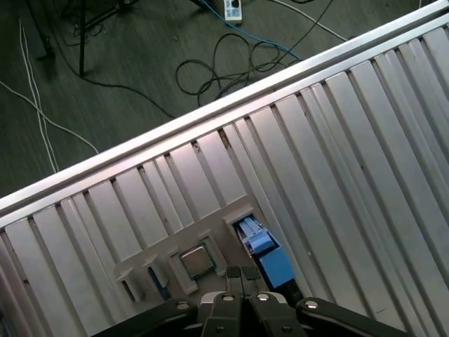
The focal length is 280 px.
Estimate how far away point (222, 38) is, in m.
1.238
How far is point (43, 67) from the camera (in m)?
1.200
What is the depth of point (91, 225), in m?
0.370
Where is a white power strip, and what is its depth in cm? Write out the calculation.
Pixel: (231, 12)
Opposite edges: (224, 12), (241, 11)
Size in pixels = sqrt((241 - 224)^2 + (12 - 11)^2) = 17 px
Real size: about 7.5 cm
Depth = focal length * real size / size in pixels = 280 * 7.5 / 17 = 123.5 cm
